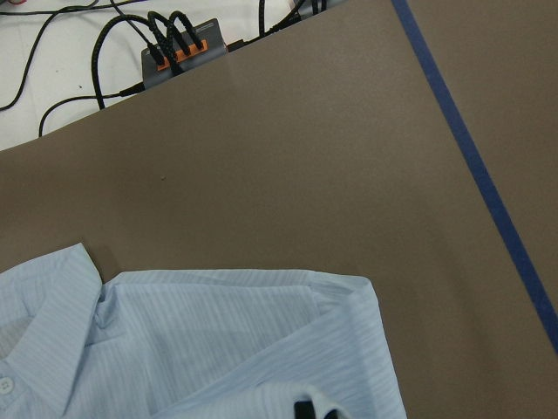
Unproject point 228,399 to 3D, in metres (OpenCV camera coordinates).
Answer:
(-0.026, 0.096, 0.202)

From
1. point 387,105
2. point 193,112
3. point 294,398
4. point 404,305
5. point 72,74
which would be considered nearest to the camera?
point 294,398

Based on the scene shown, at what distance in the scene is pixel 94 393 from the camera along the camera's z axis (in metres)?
0.29

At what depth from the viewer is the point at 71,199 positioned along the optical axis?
32.7 cm

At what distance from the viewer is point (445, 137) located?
279mm

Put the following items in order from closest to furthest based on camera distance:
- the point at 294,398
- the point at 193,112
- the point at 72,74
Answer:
the point at 294,398
the point at 193,112
the point at 72,74

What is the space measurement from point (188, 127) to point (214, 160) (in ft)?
0.12

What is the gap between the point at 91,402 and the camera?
290 millimetres

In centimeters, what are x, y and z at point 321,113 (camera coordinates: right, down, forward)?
(3.1, -7.1, 29.9)

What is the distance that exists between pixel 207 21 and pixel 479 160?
0.30 metres

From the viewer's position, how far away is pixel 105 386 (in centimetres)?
29.1

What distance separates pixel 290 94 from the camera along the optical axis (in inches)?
12.09

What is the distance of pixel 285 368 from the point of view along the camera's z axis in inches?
10.49

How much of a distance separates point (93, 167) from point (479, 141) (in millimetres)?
292

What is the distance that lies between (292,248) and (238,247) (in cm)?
4.0

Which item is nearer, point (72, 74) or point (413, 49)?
point (413, 49)

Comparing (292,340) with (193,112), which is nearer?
(292,340)

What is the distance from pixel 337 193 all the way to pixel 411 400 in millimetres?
140

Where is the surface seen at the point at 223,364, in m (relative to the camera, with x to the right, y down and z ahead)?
(-0.039, 0.107, 0.276)

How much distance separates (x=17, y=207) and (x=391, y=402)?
322mm

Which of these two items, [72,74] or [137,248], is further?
[72,74]

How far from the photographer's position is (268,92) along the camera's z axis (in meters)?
0.31

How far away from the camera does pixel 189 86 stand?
1.068 ft
